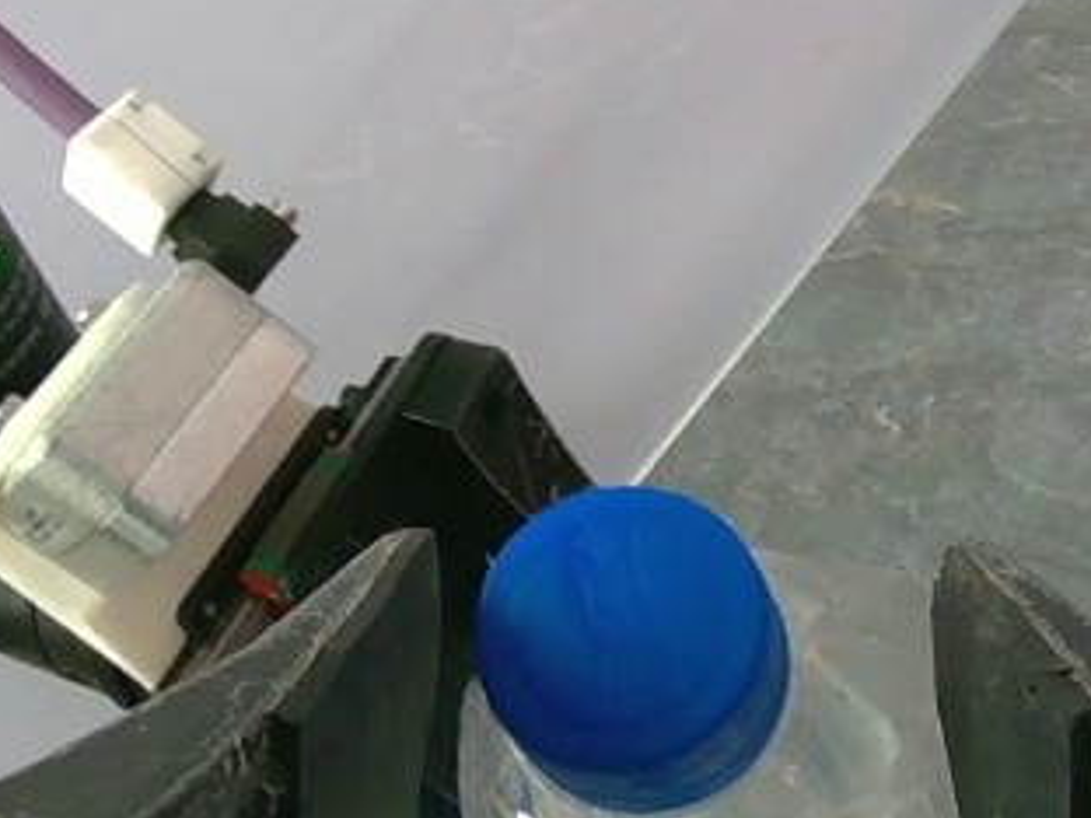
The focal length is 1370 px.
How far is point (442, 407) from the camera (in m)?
0.255
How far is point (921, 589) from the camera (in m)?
0.556
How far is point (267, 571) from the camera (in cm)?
23.7
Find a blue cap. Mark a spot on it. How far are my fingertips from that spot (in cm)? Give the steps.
Where the fingertips would meet: at (684, 569), depth: about 14.9 cm
Blue cap: at (627, 613), depth: about 13.0 cm
Ahead = object depth - fingertip depth = 13.0 - 14.9 = -1.9 cm
Right of the fingertips: about -0.5 cm
Down from the fingertips: about 0.2 cm
Total distance = sqrt(ahead^2 + right^2 + down^2) = sqrt((-1.9)^2 + (-0.5)^2 + 0.2^2) = 2.0 cm
